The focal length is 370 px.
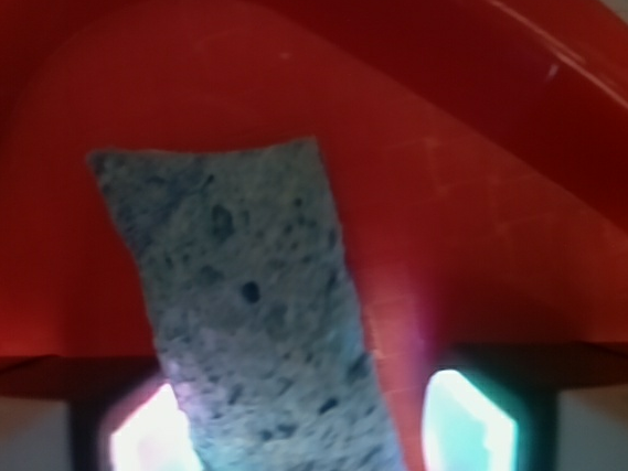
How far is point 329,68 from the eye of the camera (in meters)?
0.06

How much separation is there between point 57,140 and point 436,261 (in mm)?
74

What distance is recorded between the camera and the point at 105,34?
0.197ft

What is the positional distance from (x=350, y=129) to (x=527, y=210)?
3.6cm

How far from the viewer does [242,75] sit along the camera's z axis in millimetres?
63

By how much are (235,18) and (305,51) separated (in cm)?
1.3

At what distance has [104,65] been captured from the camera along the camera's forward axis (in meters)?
0.06

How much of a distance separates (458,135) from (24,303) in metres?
0.09

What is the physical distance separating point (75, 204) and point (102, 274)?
0.01 m

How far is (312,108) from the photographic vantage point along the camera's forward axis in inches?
2.50

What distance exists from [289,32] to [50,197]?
0.177 ft

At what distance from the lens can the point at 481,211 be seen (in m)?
0.07

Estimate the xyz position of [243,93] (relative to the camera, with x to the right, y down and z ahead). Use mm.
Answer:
(-12, -25, 63)

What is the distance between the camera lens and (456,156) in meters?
0.07

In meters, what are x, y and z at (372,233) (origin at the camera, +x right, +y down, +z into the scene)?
(0.011, 0.000, 0.066)

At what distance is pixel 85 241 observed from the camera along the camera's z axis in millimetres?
67

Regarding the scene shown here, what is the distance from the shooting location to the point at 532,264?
69 mm

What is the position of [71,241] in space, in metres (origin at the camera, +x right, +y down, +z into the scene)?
(-0.047, 0.001, 0.067)
